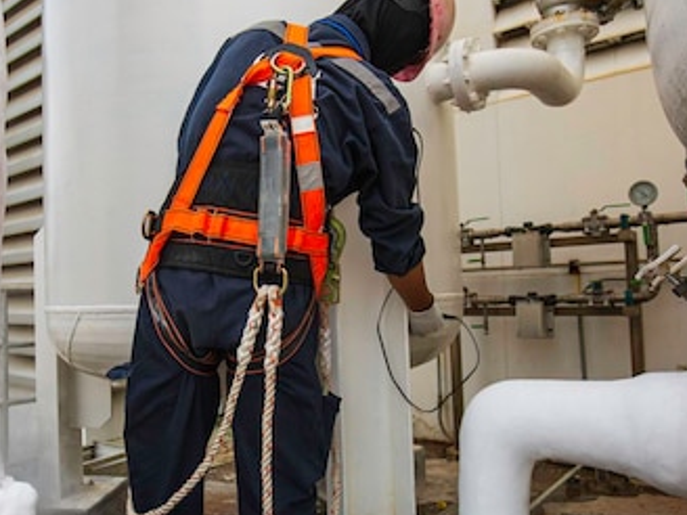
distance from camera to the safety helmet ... 1.86 meters.
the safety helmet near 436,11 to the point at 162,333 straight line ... 1.03 meters.
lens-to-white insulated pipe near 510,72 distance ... 2.23 meters.
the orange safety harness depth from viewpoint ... 1.52 meters.
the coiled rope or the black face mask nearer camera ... The coiled rope.
